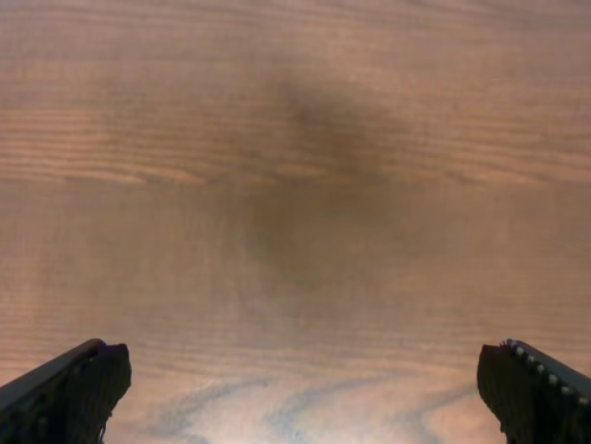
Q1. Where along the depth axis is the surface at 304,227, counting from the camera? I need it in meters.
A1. About 0.386 meters.

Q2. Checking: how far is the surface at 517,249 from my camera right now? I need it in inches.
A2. It's roughly 14.9 inches from the lens.

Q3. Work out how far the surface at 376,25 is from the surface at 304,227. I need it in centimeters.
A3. Around 25.5 centimeters.

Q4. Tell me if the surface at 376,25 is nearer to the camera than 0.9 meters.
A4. Yes

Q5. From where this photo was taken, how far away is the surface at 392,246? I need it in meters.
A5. Around 0.380 meters.

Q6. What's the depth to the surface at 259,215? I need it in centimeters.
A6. The surface at 259,215 sits about 38.9 centimeters away.

